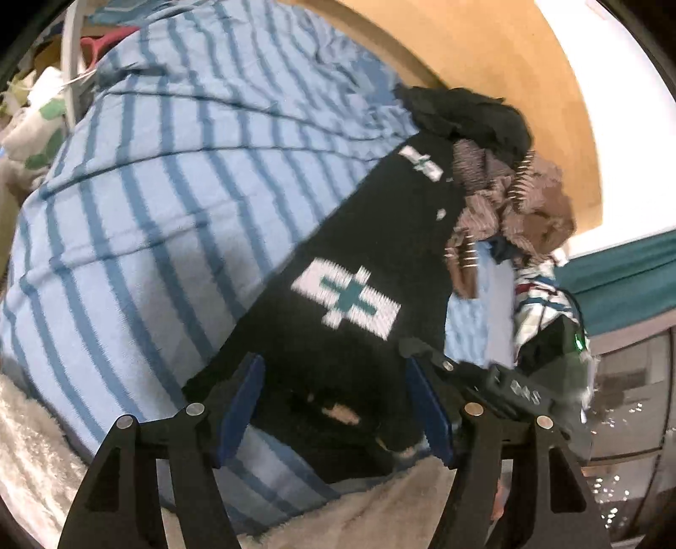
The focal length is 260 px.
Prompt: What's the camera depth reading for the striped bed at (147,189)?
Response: Approximately 16.9 cm.

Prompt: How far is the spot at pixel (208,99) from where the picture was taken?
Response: Approximately 19.7 cm.

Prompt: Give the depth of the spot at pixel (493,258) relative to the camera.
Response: Approximately 61.6 cm.

